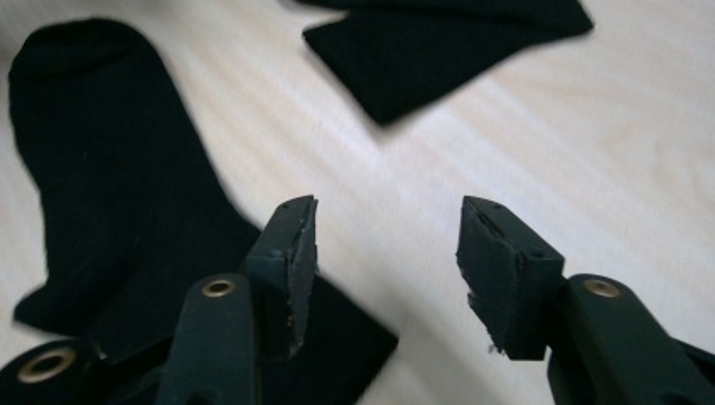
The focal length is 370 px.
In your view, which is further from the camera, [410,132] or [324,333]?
[410,132]

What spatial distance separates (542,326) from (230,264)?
114 mm

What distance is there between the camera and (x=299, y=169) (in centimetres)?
16.7

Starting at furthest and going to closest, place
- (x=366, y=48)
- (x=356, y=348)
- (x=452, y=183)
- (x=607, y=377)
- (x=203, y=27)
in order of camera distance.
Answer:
1. (x=203, y=27)
2. (x=366, y=48)
3. (x=452, y=183)
4. (x=356, y=348)
5. (x=607, y=377)

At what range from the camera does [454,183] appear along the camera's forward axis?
158mm

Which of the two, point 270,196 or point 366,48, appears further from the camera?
point 366,48

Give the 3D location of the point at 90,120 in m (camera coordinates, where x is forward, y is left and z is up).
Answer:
(0.185, 0.136, 0.041)

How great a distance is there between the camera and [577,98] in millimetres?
170

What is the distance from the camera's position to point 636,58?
17.6 cm

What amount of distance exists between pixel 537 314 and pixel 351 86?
0.462ft

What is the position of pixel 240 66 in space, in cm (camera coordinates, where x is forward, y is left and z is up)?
(19.6, 6.2, 7.3)

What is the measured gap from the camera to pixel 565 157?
0.158 meters

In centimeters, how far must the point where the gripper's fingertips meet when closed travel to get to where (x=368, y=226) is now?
4.1

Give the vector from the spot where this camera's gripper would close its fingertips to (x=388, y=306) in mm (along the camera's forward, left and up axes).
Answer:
(27, -3, -33)

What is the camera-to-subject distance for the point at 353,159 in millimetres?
167

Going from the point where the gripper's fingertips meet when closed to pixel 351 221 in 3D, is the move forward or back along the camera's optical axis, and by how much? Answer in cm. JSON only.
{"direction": "forward", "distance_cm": 4.2}

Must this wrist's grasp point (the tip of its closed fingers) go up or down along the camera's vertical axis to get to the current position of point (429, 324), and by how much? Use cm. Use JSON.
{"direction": "down", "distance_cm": 3.9}

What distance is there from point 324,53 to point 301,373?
0.151 m

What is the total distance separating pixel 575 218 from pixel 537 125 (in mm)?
46

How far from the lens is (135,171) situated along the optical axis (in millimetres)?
171

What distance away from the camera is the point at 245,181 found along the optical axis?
6.57 inches

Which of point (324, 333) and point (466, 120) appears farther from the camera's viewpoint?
point (466, 120)

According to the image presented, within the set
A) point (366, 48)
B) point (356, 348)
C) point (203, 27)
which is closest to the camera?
point (356, 348)

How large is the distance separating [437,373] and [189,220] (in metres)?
0.118

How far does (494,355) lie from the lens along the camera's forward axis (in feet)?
0.426

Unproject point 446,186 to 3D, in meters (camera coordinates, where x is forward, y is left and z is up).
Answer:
(0.158, -0.038, 0.007)
